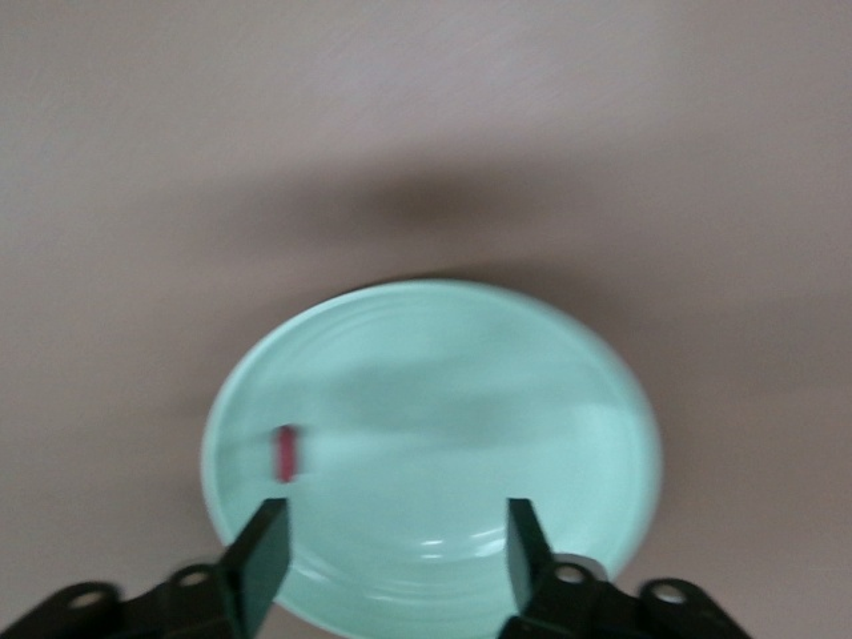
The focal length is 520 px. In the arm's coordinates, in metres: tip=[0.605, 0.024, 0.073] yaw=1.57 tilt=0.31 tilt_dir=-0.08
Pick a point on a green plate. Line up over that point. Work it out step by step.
Green plate: pixel (439, 400)
Spot straight below the gripper: (410, 398)
Offset right in the image ~ 0.014 m
Offset up in the image ~ -0.001 m
Image right, in the arm's axes = (cos(yaw), sin(yaw)) = (cos(1.57), sin(1.57)) = (0.001, 1.000)
Image up, in the arm's axes = (-sin(yaw), cos(yaw)) = (-1.000, 0.001)
Move = offset right * image right + offset up * image up = 0.014 * (0.001, 1.000) + (-0.001) * (-1.000, 0.001) = (0.001, 0.014) m
Target = tip + move = (0.605, 0.024) + (0.001, 0.014) = (0.606, 0.038) m
Distance to move = sqrt(0.001**2 + 0.014**2) = 0.014 m
Already lined up (within 0.02 m)? 0.014 < 0.02, so yes
